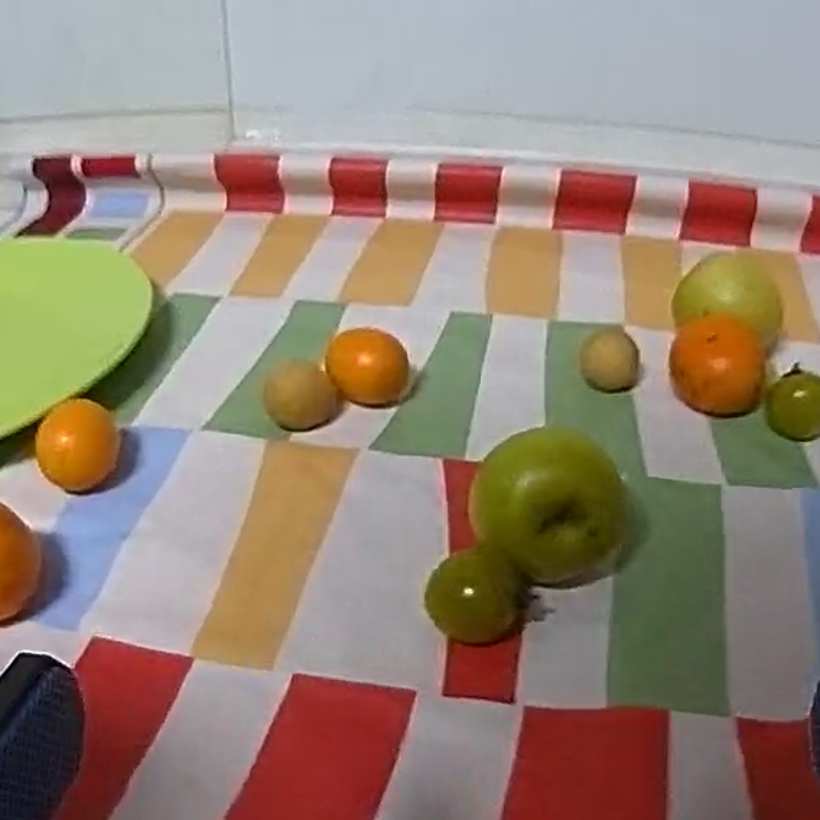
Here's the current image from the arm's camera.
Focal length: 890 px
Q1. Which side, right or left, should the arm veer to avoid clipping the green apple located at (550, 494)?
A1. left

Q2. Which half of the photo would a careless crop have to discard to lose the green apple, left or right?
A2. right

